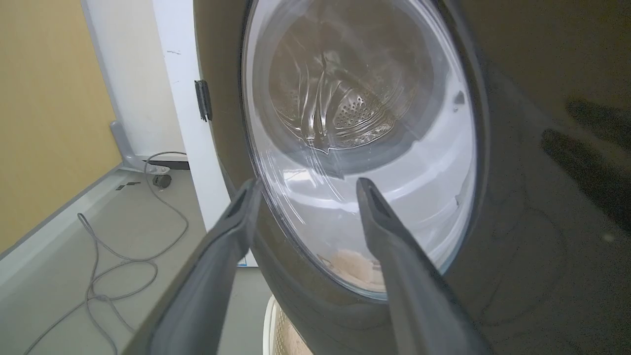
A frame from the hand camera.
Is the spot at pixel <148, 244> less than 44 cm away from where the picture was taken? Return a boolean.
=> False
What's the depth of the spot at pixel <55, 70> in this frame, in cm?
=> 68.5 cm.
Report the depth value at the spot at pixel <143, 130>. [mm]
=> 987 mm.
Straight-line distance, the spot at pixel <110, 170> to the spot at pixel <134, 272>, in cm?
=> 49.6 cm.
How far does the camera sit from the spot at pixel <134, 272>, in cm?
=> 64.3 cm.
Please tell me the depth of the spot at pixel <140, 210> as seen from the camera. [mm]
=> 865 mm.
